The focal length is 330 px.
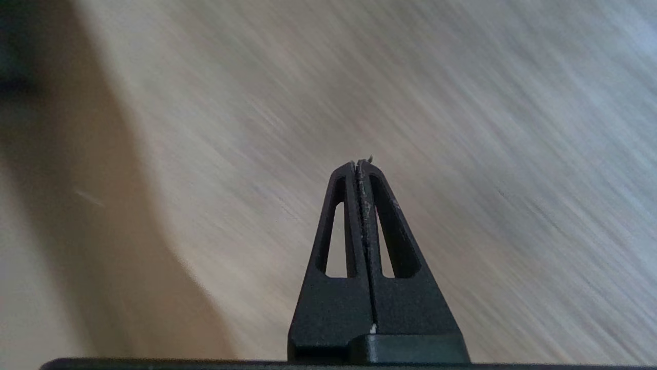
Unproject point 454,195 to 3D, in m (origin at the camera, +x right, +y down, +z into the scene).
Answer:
(0.067, 0.005, 0.179)

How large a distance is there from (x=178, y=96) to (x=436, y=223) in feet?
0.660

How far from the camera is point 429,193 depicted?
182 mm

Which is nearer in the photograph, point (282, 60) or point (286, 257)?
point (282, 60)

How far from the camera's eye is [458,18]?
0.513 feet

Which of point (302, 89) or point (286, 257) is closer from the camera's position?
point (302, 89)

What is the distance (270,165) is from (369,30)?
0.340 ft

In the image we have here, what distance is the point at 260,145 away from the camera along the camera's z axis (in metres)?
0.219

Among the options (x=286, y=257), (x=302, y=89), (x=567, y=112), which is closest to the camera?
(x=567, y=112)

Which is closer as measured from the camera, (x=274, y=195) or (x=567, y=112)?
(x=567, y=112)

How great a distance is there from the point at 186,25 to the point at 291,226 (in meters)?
0.154

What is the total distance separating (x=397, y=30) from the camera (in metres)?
0.164

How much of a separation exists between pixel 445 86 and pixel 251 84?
11.7 cm

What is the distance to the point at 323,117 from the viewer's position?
0.194 m

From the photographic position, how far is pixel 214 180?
0.247 m

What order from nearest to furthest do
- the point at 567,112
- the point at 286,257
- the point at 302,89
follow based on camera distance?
the point at 567,112 < the point at 302,89 < the point at 286,257

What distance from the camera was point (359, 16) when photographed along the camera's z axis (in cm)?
16.8

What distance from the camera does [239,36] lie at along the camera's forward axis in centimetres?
20.2

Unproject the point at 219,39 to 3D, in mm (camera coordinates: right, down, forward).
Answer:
(-72, -94, 210)

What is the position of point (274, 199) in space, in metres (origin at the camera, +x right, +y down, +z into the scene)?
(-0.039, 0.009, 0.227)

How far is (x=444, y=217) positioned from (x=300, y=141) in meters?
0.097

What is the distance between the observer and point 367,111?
0.598 ft
